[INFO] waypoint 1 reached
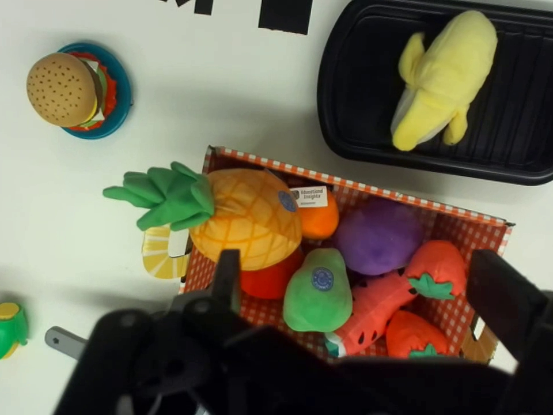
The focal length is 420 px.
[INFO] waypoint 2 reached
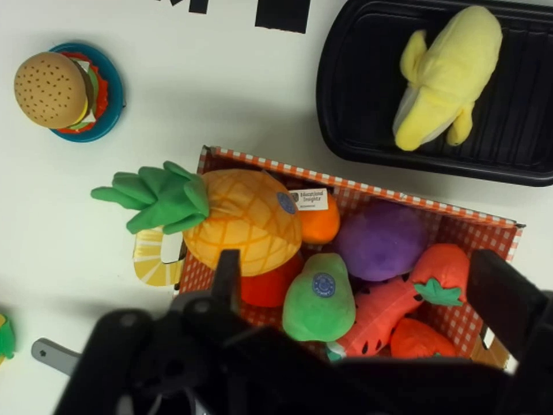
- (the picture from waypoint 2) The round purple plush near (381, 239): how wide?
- 8 cm
